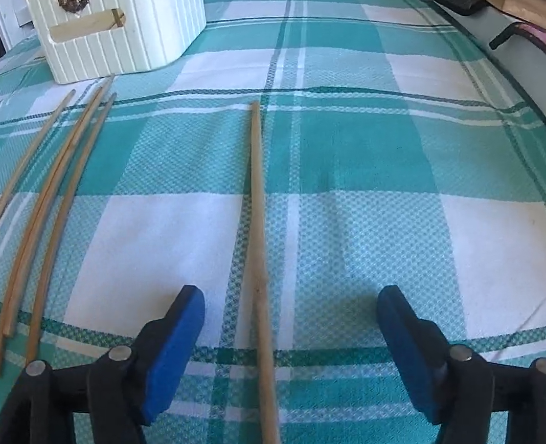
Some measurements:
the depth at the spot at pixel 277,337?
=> Approx. 11.2 cm
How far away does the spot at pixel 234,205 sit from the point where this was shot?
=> Approx. 14.9 cm
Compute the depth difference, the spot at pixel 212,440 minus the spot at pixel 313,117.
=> Approx. -9.6 cm
